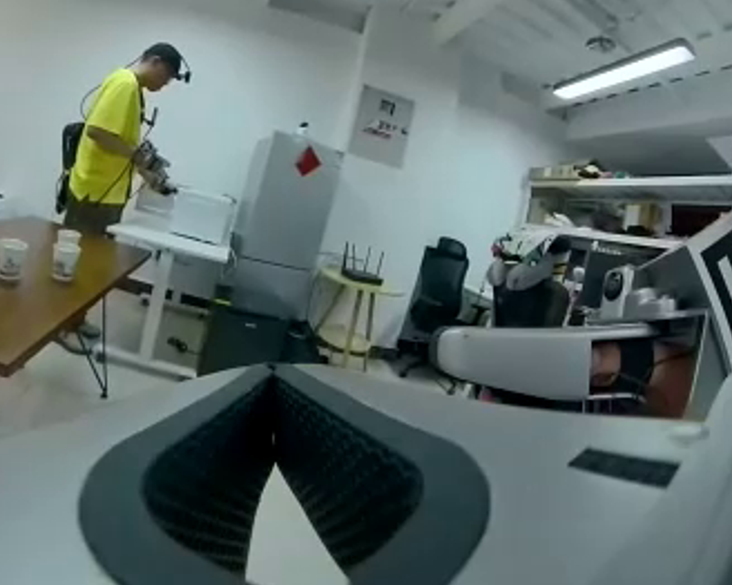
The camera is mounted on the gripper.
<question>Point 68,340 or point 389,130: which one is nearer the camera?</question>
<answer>Point 68,340.</answer>
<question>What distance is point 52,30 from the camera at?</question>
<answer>1.47 m.</answer>
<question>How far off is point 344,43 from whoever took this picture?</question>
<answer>2.46 m.</answer>
